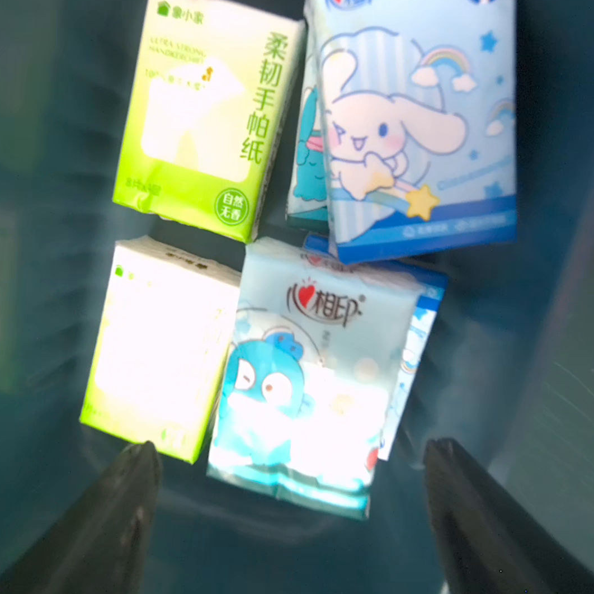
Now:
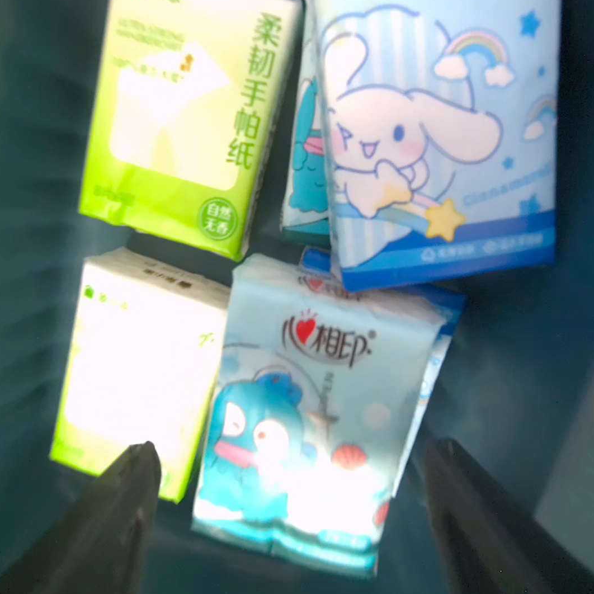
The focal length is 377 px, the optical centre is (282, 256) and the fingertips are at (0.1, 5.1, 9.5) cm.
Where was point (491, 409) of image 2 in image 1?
[469, 373]
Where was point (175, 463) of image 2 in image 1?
[191, 424]
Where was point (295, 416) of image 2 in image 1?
[297, 369]
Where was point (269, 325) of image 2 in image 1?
[275, 292]
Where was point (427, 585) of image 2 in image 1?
[417, 544]
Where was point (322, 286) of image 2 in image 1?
[321, 261]
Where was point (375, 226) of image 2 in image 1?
[364, 207]
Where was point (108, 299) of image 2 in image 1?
[136, 277]
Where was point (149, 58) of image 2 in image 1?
[176, 70]
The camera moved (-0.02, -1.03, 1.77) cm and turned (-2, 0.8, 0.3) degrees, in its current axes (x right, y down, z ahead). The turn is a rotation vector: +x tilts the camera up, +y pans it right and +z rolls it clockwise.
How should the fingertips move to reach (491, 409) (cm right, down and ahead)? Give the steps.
Match in image 1: (469, 373)
Lens distortion: small
Corrected for the turn = (469, 373) rotated by (2, -0.8, -0.3) degrees = (461, 357)
Parallax in y = 357 − 409 = -52 px
Pixels from centre = 357 − 256 = 101 px
Depth = (focal length × move down − pixels from centre × move ahead) ÷ parallax = (377 × (-1.03) − 101 × 1.77) ÷ (-52) = (-388.31 − 178.77) ÷ (-52) = -567.08 ÷ (-52) = 10.9 cm
Right of the camera ≈ 6.0 cm
Down from the camera ≈ 4.1 cm
From the fingertips = (right, down, depth) − fingertips = (6.0, 4.1, 10.9) − (0.1, 5.1, 9.5) = (5.9, -1.0, 1.4) cm
Between the fingers? no
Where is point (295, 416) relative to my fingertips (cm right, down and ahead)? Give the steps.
Match in image 1: (297, 369)
Lens distortion: small
Corrected for the turn = (297, 369) rotated by (2, -0.8, -0.3) degrees = (292, 355)
Parallax in y = 355 − 416 = -61 px
Pixels from centre = 355 − 256 = 99 px
Depth = (focal length × move down − pixels from centre × move ahead) ÷ parallax = (377 × (-1.03) − 99 × 1.77) ÷ (-61) = (-388.31 − 175.23) ÷ (-61) = -563.54 ÷ (-61) = 9.2 cm
Right of the camera ≈ 0.3 cm
Down from the camera ≈ 3.7 cm
From the fingertips = (right, down, depth) − fingertips = (0.3, 3.7, 9.2) − (0.1, 5.1, 9.5) = (0.2, -1.4, -0.3) cm
Between the fingers? maybe
